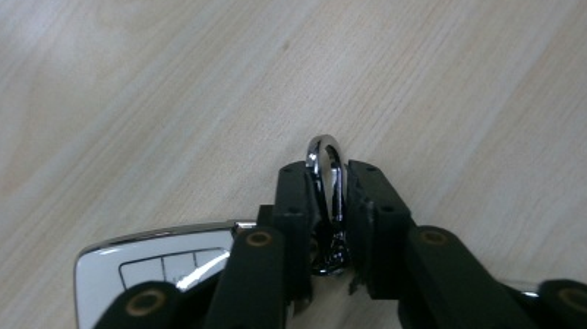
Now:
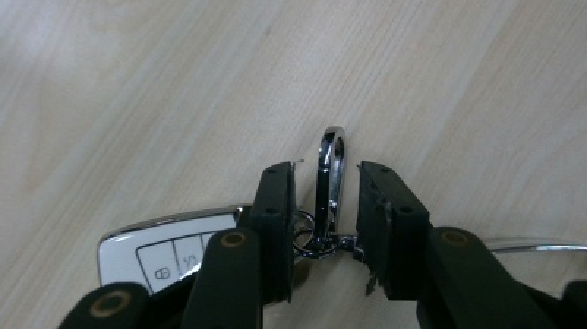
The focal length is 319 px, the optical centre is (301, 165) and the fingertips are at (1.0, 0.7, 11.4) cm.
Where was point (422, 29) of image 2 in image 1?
[448, 61]
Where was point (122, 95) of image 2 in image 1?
[121, 97]
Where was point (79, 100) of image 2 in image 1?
[74, 97]
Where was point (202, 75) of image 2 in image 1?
[211, 85]
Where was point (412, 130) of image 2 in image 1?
[430, 166]
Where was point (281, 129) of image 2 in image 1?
[291, 151]
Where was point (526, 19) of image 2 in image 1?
[556, 61]
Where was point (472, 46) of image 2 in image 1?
[499, 83]
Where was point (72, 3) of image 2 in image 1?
out of view
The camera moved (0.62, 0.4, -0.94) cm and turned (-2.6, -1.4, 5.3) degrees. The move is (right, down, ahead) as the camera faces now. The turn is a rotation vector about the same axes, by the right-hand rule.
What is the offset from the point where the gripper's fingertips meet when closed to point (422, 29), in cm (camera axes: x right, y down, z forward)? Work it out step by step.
Match in image 1: (448, 61)
Lens distortion: small
Corrected for the turn = (448, 61) rotated by (2.6, 1.4, -5.3) degrees = (449, 29)
Parallax in x = 449 - 422 = 27 px
Pixels from centre = 449 - 301 = 148 px
Depth = (focal length * move right - pixels from centre * move ahead) / parallax = (319 * 0.62 - 148 * (-0.94)) / 27 = (197.78 - (-139.12)) / 27 = 336.9 / 27 = 12.5 cm
Right of the camera = (x - centre x) * depth / focal length = (422 - 301) * 12.5 / 319 = 4.7 cm
Down from the camera = (y - centre y) * depth / focal length = (29 - 165) * 12.5 / 319 = -5.3 cm
Offset = (right, down, depth) - fingertips = (4.7, -5.3, 12.5) - (1.0, 0.7, 11.4) = (3.7, -6.0, 1.1) cm
Between the fingers? no
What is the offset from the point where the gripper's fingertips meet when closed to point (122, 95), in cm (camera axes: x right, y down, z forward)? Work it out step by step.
Match in image 1: (121, 97)
Lens distortion: small
Corrected for the turn = (121, 97) rotated by (2.6, 1.4, -5.3) degrees = (123, 99)
Parallax in y = 99 - 95 = 4 px, too small to triangulate
Depth: about 13.4 cm
Right of the camera = (x - centre x) * depth / focal length = (122 - 301) * 13.4 / 319 = -7.5 cm
Down from the camera = (y - centre y) * depth / focal length = (95 - 165) * 13.4 / 319 = -2.9 cm
Offset = (right, down, depth) - fingertips = (-7.5, -2.9, 13.4) - (1.0, 0.7, 11.4) = (-8.5, -3.6, 2.0) cm
Between the fingers? no
